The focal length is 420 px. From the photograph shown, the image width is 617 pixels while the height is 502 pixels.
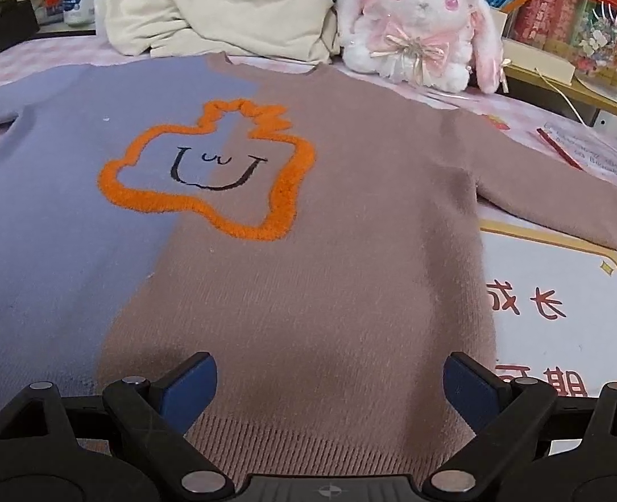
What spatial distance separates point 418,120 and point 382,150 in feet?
0.27

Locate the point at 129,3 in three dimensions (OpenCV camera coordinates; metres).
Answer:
(-0.258, -0.350, 0.491)

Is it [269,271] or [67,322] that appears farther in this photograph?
[269,271]

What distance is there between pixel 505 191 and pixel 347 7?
30.2cm

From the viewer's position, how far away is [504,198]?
30.4cm

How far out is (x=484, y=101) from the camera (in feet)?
1.58

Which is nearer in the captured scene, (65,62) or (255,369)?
(255,369)

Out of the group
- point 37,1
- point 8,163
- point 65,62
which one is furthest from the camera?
point 37,1

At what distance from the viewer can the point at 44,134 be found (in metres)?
0.30

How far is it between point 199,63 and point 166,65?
3.7 centimetres

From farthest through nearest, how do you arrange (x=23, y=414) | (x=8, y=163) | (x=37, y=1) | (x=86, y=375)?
(x=37, y=1), (x=8, y=163), (x=86, y=375), (x=23, y=414)

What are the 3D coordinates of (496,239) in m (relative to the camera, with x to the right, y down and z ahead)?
(0.132, -0.008, 0.278)

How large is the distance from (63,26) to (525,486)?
0.87m

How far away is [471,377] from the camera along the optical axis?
109mm

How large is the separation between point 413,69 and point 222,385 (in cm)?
42.4

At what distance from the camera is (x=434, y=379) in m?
0.19

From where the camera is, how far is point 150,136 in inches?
12.35

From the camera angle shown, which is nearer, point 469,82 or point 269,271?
point 269,271

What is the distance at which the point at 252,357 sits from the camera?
7.21 inches

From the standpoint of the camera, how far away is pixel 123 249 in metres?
0.22

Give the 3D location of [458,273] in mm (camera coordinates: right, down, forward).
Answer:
(87, 13, 236)

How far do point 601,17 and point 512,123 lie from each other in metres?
0.28

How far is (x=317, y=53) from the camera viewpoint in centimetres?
48.1
